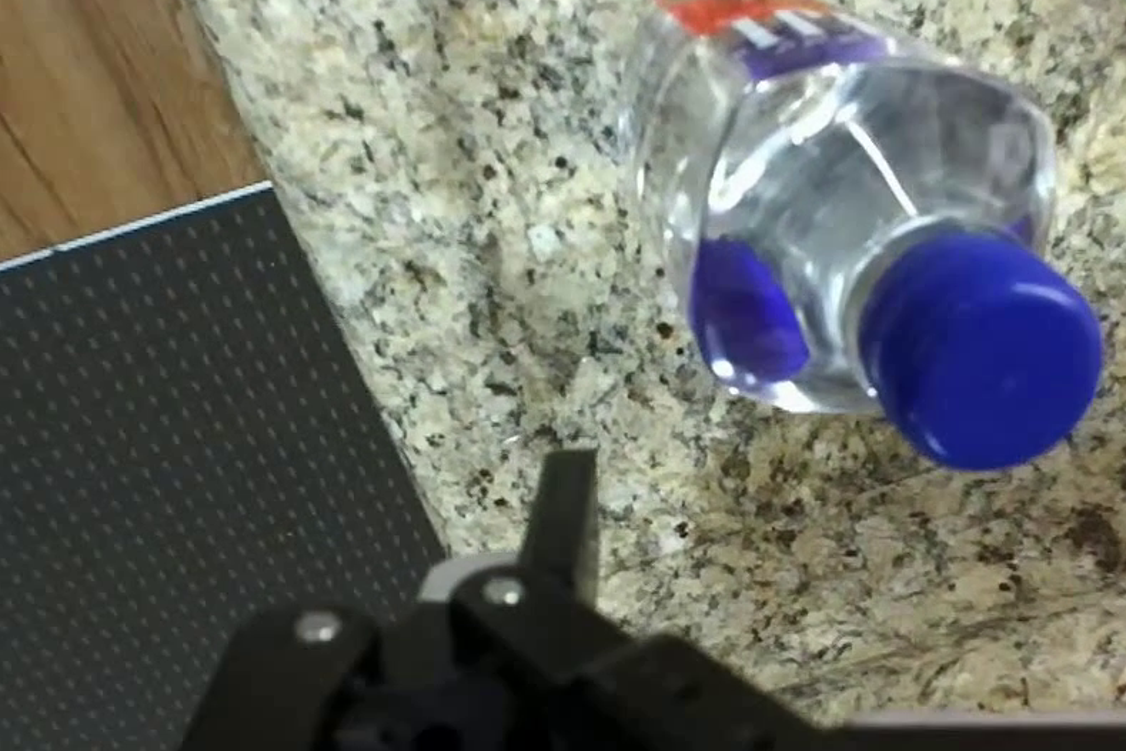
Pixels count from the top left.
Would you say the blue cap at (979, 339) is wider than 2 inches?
No.

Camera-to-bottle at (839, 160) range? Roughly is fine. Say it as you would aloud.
Six inches.

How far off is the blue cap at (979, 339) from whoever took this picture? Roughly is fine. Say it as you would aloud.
Five inches.

